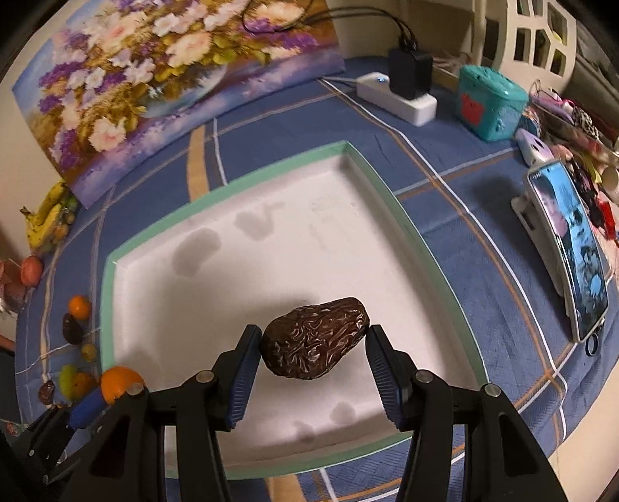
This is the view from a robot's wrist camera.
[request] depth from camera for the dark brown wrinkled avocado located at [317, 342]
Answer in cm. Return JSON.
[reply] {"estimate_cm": 10.2}
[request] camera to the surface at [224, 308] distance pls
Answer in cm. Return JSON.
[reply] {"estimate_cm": 18.5}
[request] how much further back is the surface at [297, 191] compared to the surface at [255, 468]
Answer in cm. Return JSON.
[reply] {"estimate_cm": 11.7}
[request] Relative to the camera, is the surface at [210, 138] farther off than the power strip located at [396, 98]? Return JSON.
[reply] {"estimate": true}
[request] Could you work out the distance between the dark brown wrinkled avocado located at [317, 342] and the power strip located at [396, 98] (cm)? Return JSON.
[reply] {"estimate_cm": 29.6}
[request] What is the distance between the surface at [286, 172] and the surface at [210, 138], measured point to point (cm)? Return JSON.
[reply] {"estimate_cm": 18.1}
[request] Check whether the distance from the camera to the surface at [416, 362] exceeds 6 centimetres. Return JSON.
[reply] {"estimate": true}
